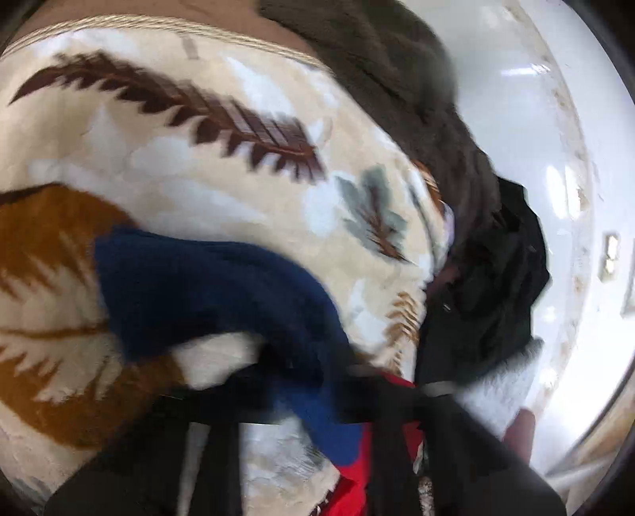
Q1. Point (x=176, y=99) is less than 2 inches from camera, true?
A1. Nope.

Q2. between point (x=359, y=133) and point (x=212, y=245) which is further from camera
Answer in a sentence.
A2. It would be point (x=359, y=133).

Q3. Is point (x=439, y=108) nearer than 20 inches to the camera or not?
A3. Yep.

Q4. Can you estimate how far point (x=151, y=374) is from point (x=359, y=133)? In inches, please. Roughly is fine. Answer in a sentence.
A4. That's roughly 10 inches.

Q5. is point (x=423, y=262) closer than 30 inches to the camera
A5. Yep.

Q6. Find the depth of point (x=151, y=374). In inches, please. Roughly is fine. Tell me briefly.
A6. 3 inches, roughly.

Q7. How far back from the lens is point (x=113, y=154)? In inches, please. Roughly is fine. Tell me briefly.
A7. Looks like 3 inches.

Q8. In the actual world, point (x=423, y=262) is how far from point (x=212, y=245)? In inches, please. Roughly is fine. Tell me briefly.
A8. Just about 12 inches.

